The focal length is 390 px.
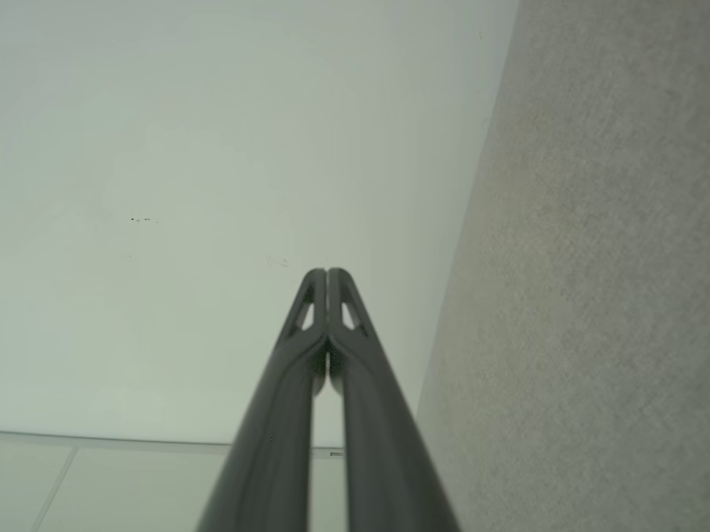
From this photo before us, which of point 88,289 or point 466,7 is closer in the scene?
point 466,7

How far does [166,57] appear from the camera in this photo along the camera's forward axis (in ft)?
1.60

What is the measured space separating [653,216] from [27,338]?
3.281 ft

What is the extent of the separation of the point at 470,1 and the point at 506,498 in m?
0.54

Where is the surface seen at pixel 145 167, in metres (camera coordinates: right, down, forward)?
(-0.334, -0.158, 0.581)

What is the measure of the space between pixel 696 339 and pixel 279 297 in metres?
0.66

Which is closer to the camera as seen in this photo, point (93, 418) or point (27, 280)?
point (27, 280)

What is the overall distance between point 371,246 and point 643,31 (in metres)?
0.54

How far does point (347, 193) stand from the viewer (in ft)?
2.05

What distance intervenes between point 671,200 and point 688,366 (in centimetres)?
6.5

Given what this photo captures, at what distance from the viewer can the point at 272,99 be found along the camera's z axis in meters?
0.53

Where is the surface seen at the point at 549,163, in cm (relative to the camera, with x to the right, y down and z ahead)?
(11.6, -6.2, 23.5)

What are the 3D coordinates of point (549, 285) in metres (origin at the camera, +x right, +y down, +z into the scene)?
(0.115, 0.012, 0.237)

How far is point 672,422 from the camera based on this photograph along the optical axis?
0.16 m

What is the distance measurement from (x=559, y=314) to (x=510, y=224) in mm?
85

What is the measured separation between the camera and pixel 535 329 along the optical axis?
252 millimetres

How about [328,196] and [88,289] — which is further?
[88,289]

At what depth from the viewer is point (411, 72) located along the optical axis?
520 millimetres

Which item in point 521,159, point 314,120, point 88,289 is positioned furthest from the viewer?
point 88,289

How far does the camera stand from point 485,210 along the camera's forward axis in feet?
1.12

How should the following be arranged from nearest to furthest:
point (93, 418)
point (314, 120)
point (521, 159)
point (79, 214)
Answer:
point (521, 159), point (314, 120), point (79, 214), point (93, 418)

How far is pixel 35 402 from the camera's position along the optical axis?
83.7 cm

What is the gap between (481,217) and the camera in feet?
1.16
